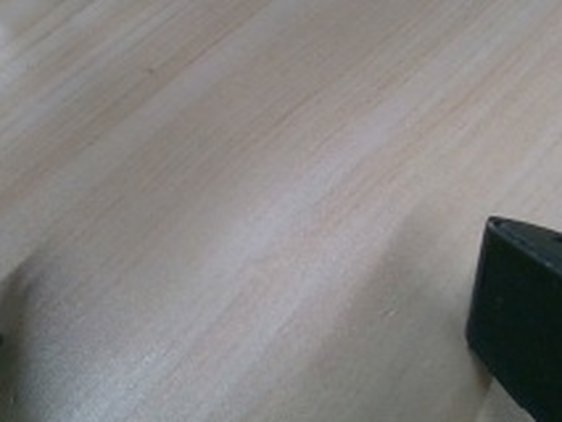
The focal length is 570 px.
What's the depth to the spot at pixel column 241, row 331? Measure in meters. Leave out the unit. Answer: 0.104
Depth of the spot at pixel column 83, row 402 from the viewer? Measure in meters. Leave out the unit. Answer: 0.093
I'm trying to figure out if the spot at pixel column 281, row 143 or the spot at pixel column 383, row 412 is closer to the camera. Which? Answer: spot at pixel column 383, row 412
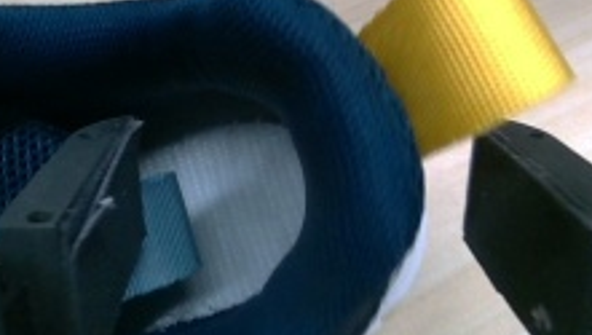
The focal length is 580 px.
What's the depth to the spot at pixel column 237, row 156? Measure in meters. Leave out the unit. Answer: 0.158
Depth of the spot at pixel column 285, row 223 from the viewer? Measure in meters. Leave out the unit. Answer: 0.161
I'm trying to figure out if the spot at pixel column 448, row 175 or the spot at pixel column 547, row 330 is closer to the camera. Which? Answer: spot at pixel column 547, row 330
